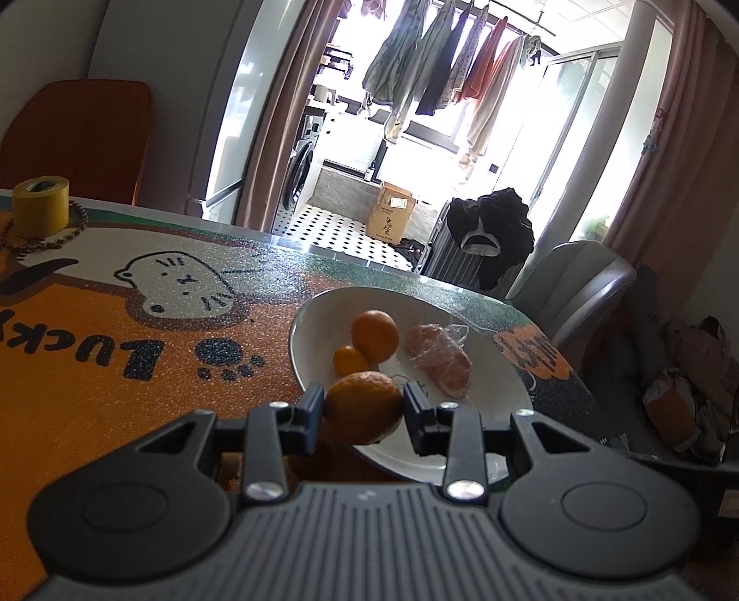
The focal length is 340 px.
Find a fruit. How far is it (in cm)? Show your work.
Position in the image: (375, 336)
Edges: (357, 317), (394, 352)
Apparent span = √((394 − 357)² + (352 − 317)²) = 51 px
True span ≈ 4.0 cm
Distance from the camera = focal length × true span ÷ apparent span = 340 × 4.0 ÷ 51 = 26.7 cm
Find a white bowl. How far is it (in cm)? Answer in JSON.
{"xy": [322, 324], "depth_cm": 26.8}
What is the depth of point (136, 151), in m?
0.616
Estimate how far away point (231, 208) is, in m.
1.070
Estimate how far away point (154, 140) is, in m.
0.704
